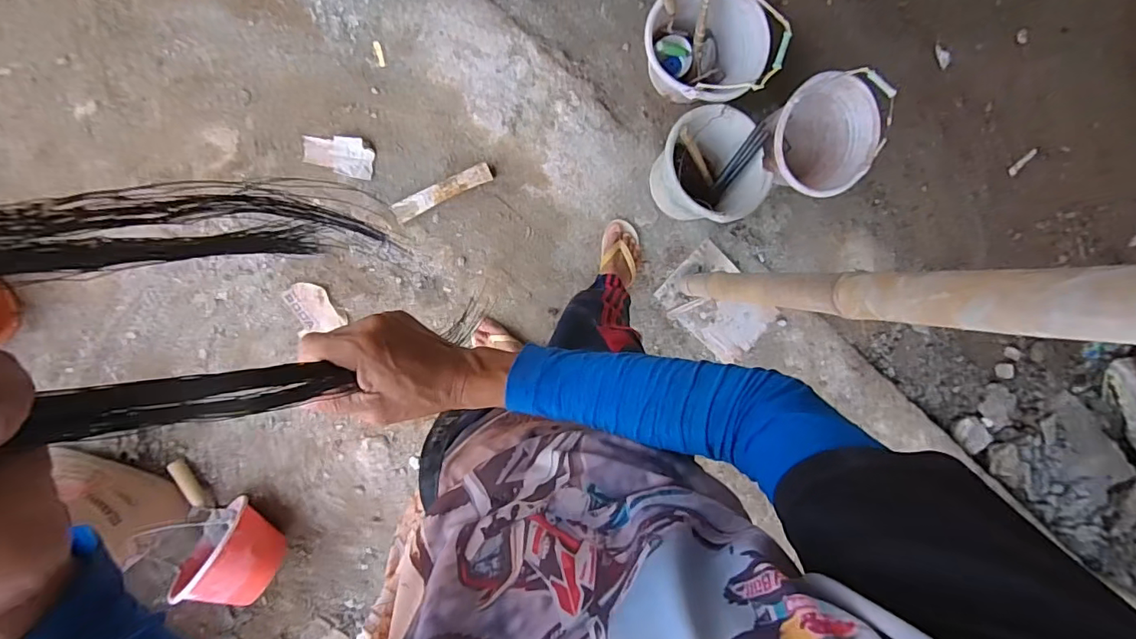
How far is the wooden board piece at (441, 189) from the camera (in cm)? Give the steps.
Edges: (395, 215), (492, 168)
Real size ≈ 26.4 cm
Size in the image = √((492 - 395)² + (215 - 168)²) = 108 px
Focal length ≈ 520 px
Depth = focal length · real size / size in the image = 520 · 26.4 / 108 = 127.1 cm
